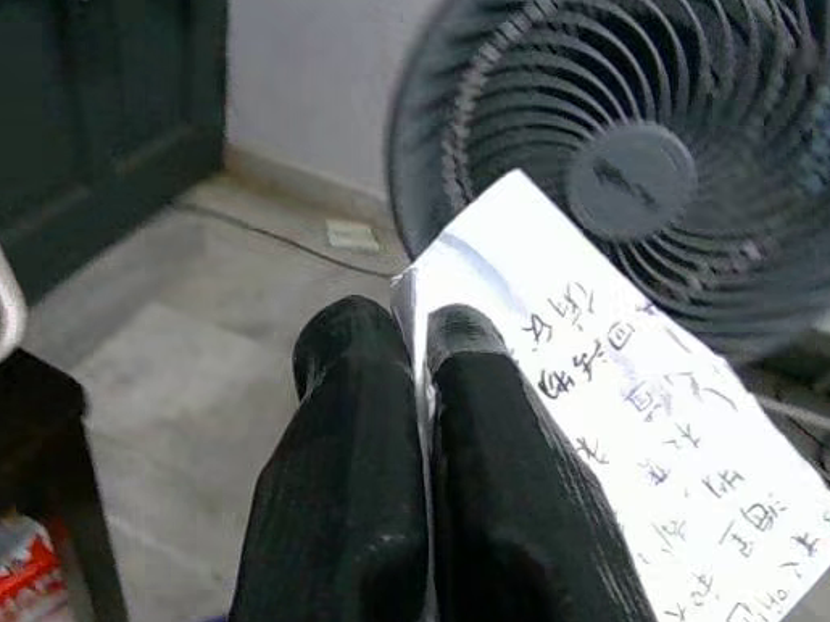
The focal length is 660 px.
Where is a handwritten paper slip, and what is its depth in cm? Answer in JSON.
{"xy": [732, 524], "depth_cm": 10.6}
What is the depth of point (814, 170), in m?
0.32
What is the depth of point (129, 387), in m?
1.03
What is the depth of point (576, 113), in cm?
33.6
